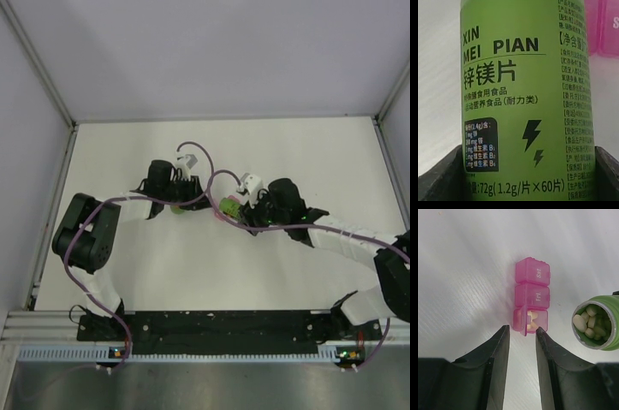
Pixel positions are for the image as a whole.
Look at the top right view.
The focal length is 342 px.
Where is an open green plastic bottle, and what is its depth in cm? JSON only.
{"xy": [525, 89], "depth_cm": 10.8}
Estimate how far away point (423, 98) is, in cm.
22.4
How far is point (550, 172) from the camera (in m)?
0.106
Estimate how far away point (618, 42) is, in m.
0.205
